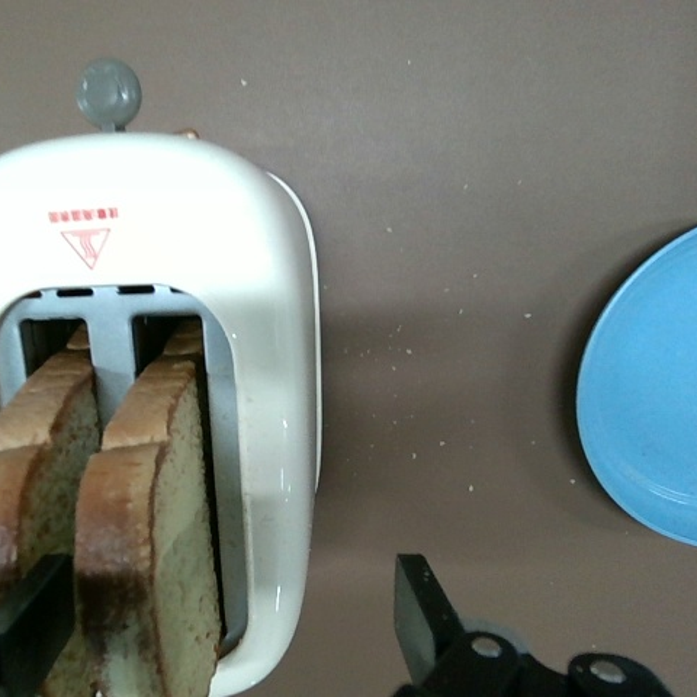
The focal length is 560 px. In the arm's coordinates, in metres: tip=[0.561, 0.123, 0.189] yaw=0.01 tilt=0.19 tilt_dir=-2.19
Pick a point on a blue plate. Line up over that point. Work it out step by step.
Blue plate: pixel (654, 376)
Going straight down, the gripper lands at: (253, 504)
Offset right in the picture: about 0.214 m
Offset up in the picture: about 0.004 m
Picture right, in the arm's axes = (cos(yaw), sin(yaw)) = (cos(0.01), sin(0.01)) = (1.000, 0.010)
Picture up, in the arm's axes = (-sin(yaw), cos(yaw)) = (-0.010, 1.000)
Move = offset right * picture right + offset up * picture up = 0.214 * (1.000, 0.010) + 0.004 * (-0.010, 1.000) = (0.214, 0.006) m
Goal = tip + move = (0.561, 0.123) + (0.214, 0.006) = (0.775, 0.129) m
Length of the move = sqrt(0.214^2 + 0.006^2) = 0.214 m
Lined up before the move (within 0.02 m)? 0.214 >= 0.02, so no
